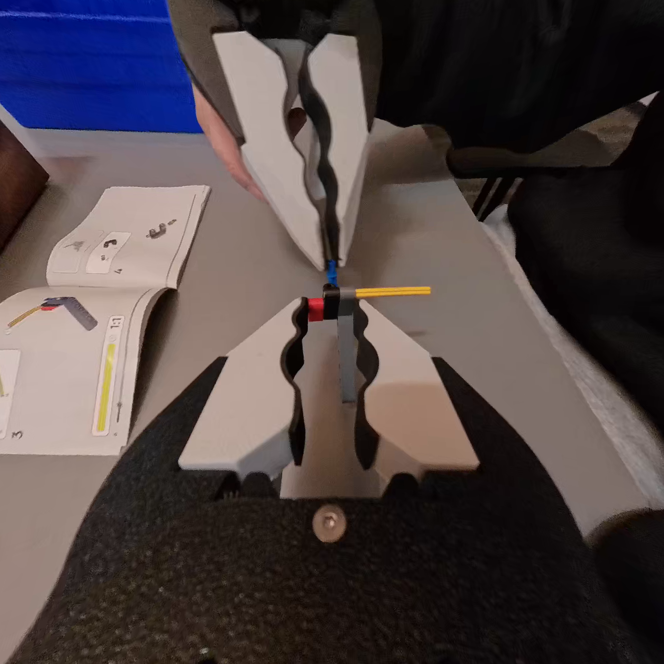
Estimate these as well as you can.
how much deeper in the frame is point column 497, row 205 than point column 257, row 372
Report lengths in m. Point column 497, row 205 is 0.625m farther back.
Distance of point column 459, row 102 relative to point column 629, row 159 (m)? My estimate is 0.184m.
What's the depth to point column 629, row 159 (m)? Maybe 0.266m.
What's the camera depth reading for point column 389, row 234 (m)? 0.269m from the camera.
Distance between point column 389, row 234 and point column 257, row 372 please
Report lengths in m. Close to 0.224m.
How far away from the viewer does point column 408, row 527 sit (m)? Roughly 0.049m.
